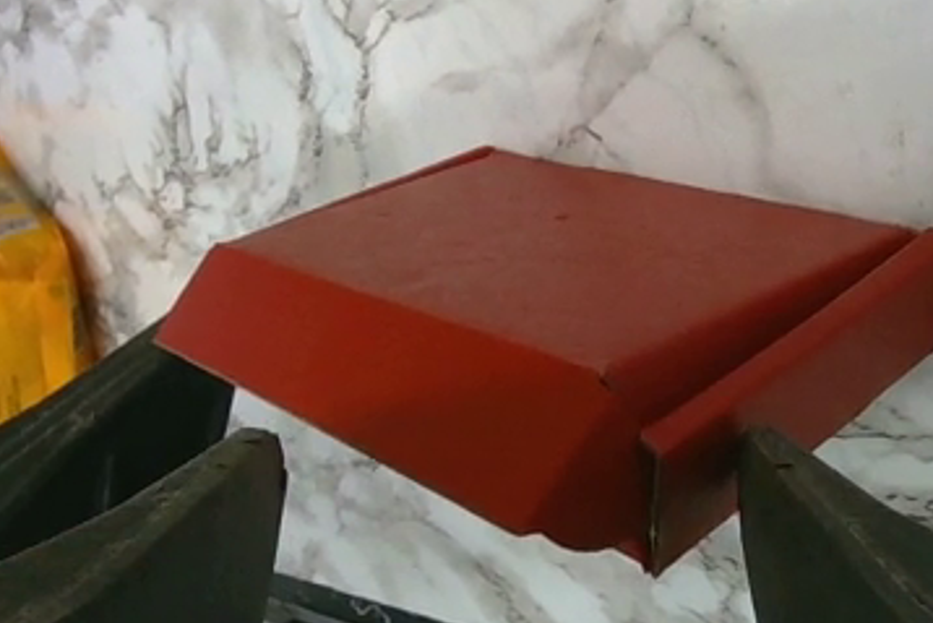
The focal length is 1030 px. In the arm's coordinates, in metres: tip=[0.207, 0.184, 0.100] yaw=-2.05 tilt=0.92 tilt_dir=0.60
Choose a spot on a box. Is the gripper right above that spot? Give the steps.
Box: at (543, 301)
Spot straight below the gripper: (507, 453)
Gap right in the image ≈ -0.013 m (measured in the arm's xy plane; from this camera angle, the point appears right of the landing spot)
Gap up in the image ≈ 0.014 m
Image right, in the arm's axes = (cos(yaw), sin(yaw)) = (cos(-2.05), sin(-2.05)) = (-0.461, -0.887)
Image up, in the arm's axes = (-sin(yaw), cos(yaw)) = (0.887, -0.461)
Move = gap right · image right + gap up · image up = -0.013 · (-0.461, -0.887) + 0.014 · (0.887, -0.461) = (0.018, 0.005) m
Goal = tip + move = (0.207, 0.184) + (0.018, 0.005) = (0.225, 0.189) m
Distance to move = √(0.018² + 0.005²) = 0.019 m
Lined up (within 0.02 m)? 0.019 < 0.02, so yes
